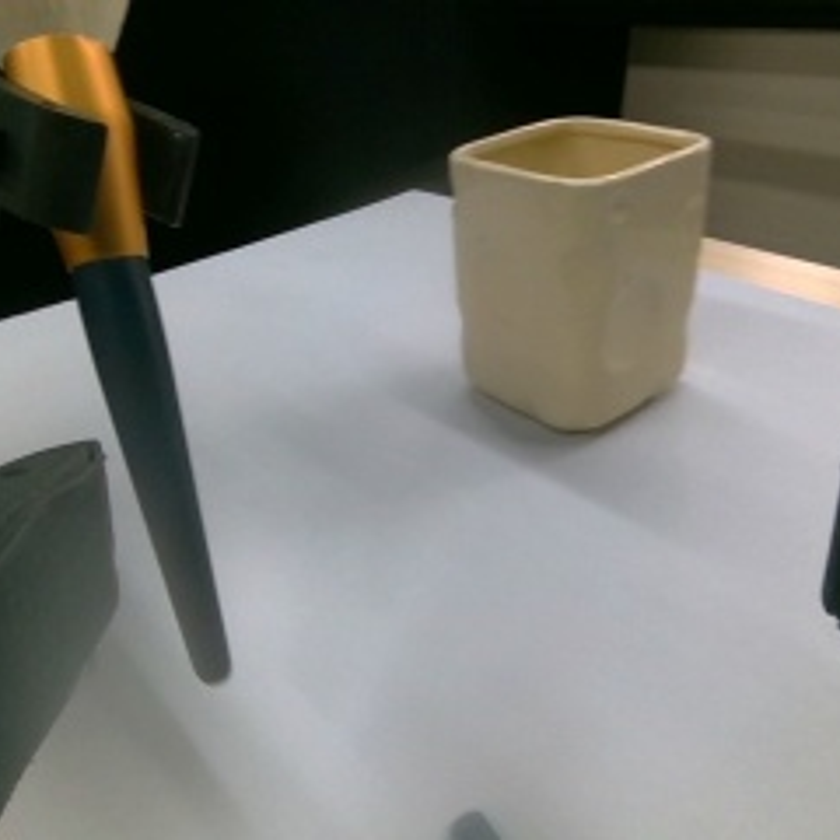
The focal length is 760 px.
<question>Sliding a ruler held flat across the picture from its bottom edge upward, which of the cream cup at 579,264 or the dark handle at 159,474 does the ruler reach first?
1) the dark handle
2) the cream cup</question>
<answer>1) the dark handle</answer>
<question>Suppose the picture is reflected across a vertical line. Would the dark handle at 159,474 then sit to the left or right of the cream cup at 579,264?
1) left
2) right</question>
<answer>2) right</answer>
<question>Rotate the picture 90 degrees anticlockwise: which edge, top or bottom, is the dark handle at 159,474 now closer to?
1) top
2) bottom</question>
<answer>2) bottom</answer>
